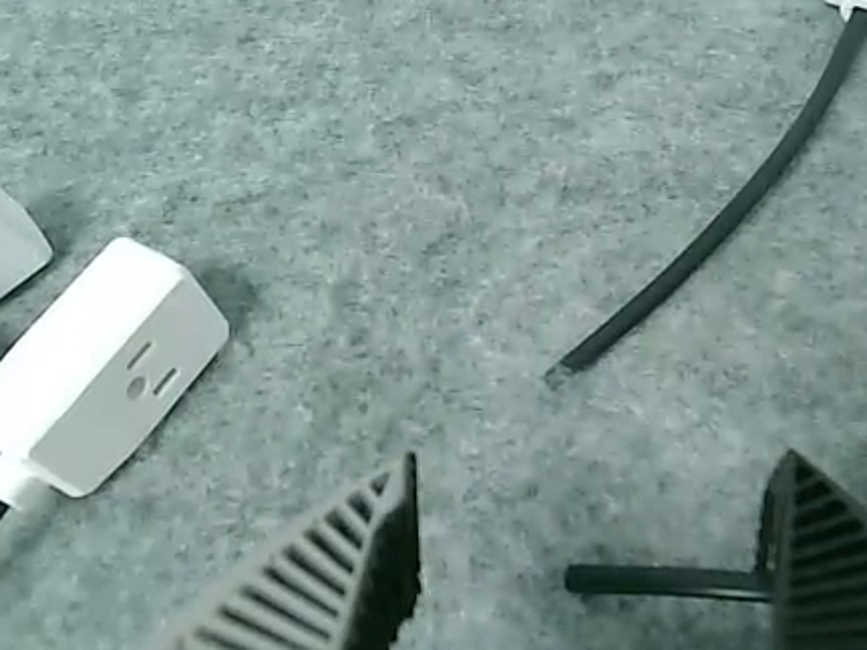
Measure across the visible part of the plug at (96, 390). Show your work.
True size ~ 3.1 cm
Opposite edges: (30, 330), (145, 434)
Apparent size = sqrt((145 - 30)**2 + (434 - 330)**2) = 155 px
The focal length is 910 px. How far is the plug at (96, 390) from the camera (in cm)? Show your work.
Distance from the camera = focal length * true size / apparent size = 910 * 3.1 / 155 = 18.2 cm
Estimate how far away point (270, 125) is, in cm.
22.1
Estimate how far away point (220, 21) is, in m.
0.236
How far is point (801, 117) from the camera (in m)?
0.204
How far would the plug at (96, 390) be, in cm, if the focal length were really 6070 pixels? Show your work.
Distance from the camera = focal length * true size / apparent size = 6070 * 3.1 / 155 = 121.4 cm
